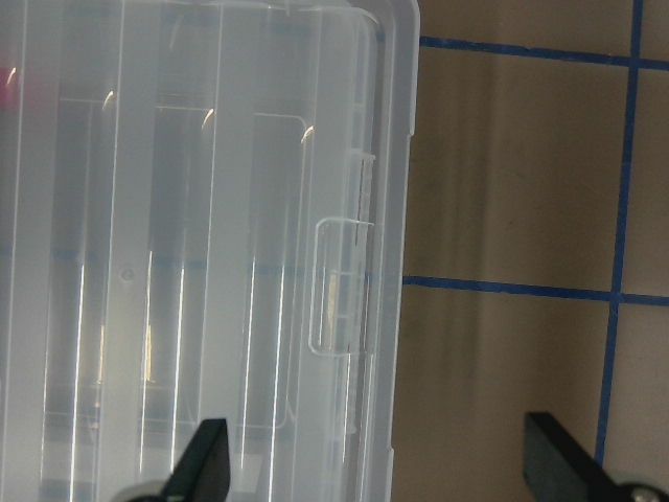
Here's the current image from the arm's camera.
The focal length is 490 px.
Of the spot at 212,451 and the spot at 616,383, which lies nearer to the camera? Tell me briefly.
Should be the spot at 212,451.
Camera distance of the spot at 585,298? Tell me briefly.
49.2 centimetres, roughly.
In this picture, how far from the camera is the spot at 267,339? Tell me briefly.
I'd estimate 47.4 centimetres.
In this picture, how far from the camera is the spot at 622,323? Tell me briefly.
Somewhere near 49.3 centimetres.
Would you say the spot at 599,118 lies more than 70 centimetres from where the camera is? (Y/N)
N
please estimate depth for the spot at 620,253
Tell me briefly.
I'd estimate 49.2 centimetres.
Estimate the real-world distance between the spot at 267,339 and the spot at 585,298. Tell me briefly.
Just about 32.3 centimetres.
